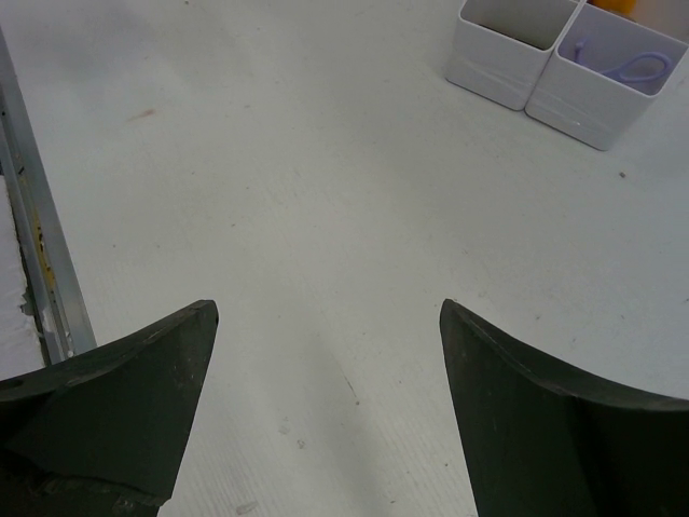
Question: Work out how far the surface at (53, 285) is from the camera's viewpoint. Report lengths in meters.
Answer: The surface at (53, 285) sits about 0.353 meters away.

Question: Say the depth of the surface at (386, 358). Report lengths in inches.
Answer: 12.5 inches from the camera.

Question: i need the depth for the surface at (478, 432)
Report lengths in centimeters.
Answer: Roughly 10.9 centimeters from the viewpoint.

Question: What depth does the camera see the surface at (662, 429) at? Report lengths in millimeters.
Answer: Approximately 47 millimeters.

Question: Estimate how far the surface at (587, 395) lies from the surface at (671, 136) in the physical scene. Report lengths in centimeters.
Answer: Roughly 47.5 centimeters in a straight line.

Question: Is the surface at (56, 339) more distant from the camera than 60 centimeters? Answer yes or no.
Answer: no

